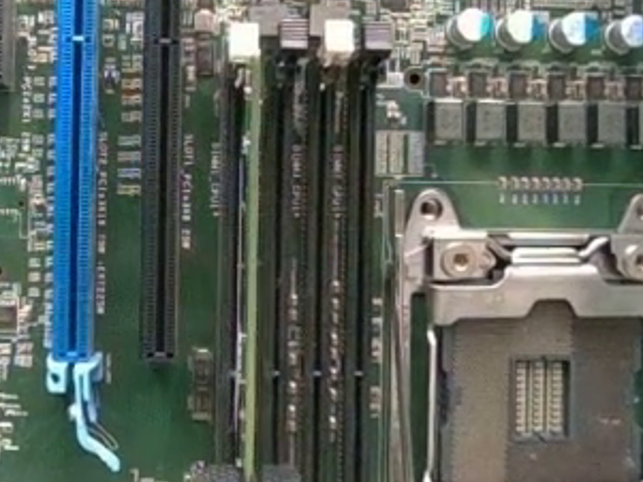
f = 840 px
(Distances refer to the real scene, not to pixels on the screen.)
The vector from the spot at pixel <112, 67> to the spot at pixel <507, 35> has a length of 10 centimetres.
The camera is separated from the spot at pixel <597, 269> by 22 centimetres.
The camera's distance to the spot at pixel <612, 344> comes out to 23 centimetres.
The spot at pixel <302, 133> sits 21 centimetres from the camera.
The spot at pixel <597, 269> and the spot at pixel <612, 344> are 2 centimetres apart.
From the viewpoint of this photo, the spot at pixel <77, 301> is 19 centimetres away.
